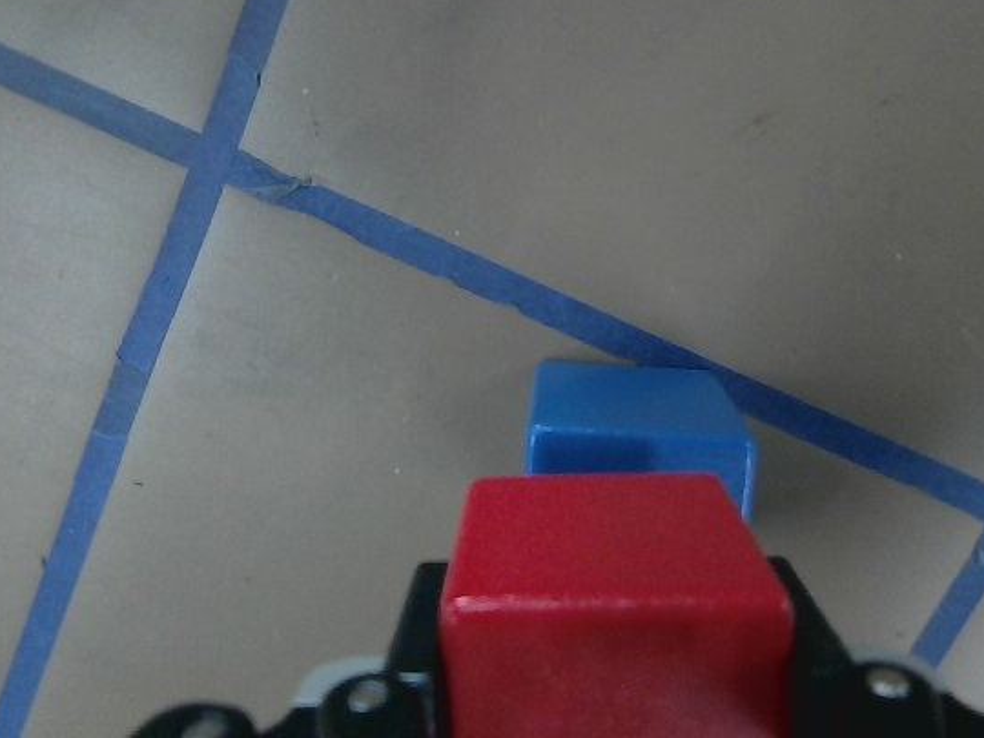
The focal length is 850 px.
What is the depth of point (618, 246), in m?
0.219
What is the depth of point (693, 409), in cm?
19.3
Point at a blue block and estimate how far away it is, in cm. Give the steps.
Position in the image: (635, 429)
Opposite edges: (529, 403), (759, 453)
Apparent size = √((759 - 529)² + (453 - 403)²) = 235 px
Actual size ≈ 5.1 cm
Depth = focal length · actual size / apparent size = 850 · 5.1 / 235 = 18.4 cm
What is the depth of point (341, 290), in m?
0.224
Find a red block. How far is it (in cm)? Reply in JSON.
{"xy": [616, 604], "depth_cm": 12.4}
